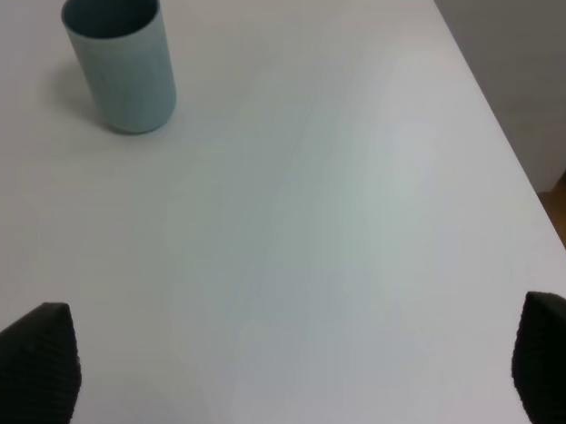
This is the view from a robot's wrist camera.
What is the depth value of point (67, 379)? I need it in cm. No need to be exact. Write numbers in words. Eleven centimetres.
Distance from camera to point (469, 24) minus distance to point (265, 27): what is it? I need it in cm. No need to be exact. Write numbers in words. Twenty-eight centimetres.
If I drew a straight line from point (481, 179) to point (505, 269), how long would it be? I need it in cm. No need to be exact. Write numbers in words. Nine centimetres.
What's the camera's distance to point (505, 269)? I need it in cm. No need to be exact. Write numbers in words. Forty-one centimetres.
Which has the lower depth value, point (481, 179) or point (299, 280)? Point (299, 280).
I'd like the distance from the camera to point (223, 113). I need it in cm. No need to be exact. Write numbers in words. Fifty centimetres.
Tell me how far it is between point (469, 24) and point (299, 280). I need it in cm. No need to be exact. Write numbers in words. Sixty-four centimetres.
